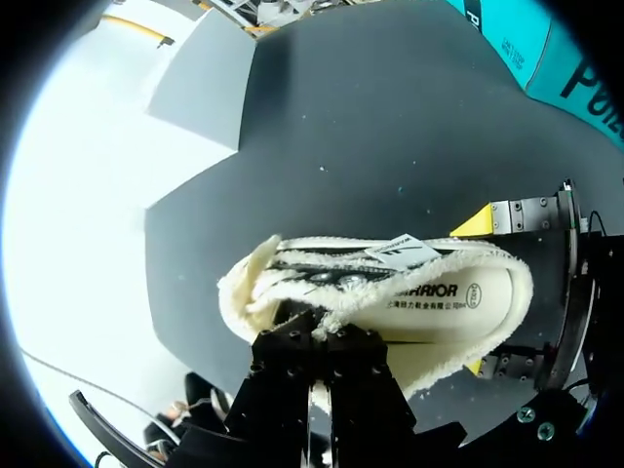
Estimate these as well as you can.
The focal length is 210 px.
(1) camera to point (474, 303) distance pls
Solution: From where the picture was taken, point (474, 303) is about 10.8 centimeters away.
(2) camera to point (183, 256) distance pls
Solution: From where the picture was taken, point (183, 256) is about 29.4 centimeters away.
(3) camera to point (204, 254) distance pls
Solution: From where the picture was taken, point (204, 254) is about 26.6 centimeters away.
